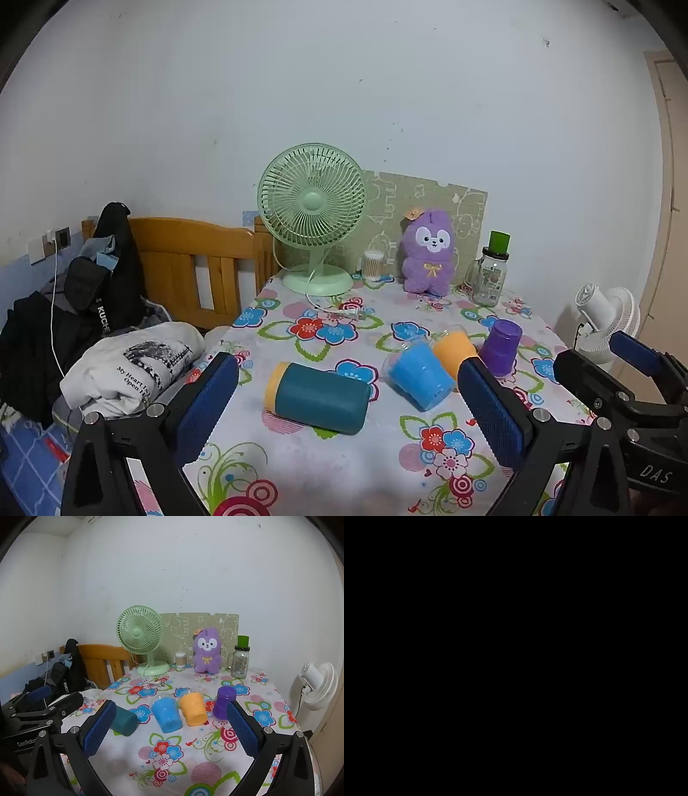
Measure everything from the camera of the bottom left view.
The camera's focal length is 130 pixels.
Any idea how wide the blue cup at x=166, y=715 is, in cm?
6.0 centimetres

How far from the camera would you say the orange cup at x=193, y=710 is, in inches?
12.0 inches

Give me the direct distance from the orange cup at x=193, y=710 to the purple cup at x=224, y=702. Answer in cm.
8.0 centimetres

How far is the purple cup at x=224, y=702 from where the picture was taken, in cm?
30.7 centimetres

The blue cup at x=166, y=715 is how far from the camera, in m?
0.290 metres

